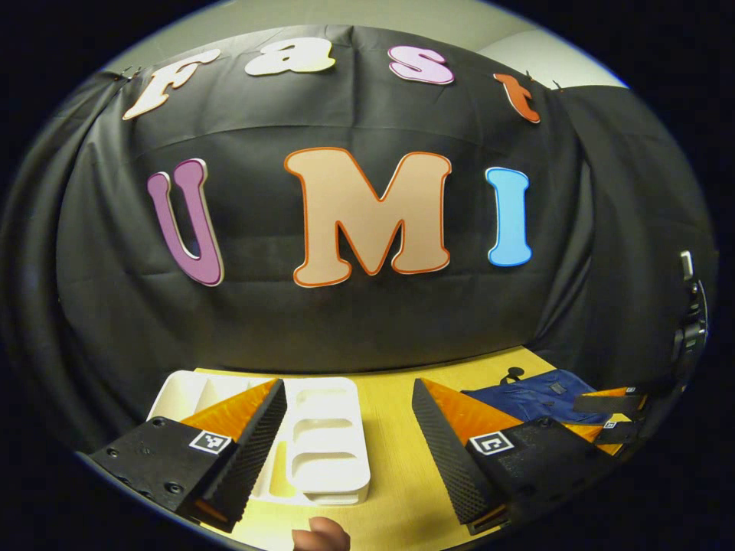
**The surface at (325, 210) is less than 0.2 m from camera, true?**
no

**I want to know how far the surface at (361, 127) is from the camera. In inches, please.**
Depth: 13.6 in.

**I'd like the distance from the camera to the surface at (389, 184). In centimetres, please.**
Maybe 37.0 cm.

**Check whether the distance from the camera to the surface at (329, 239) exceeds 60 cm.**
no

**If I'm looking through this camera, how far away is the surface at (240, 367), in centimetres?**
It's roughly 45.6 cm from the lens.

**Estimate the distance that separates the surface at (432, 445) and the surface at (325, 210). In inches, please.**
My estimate is 14.1 in.

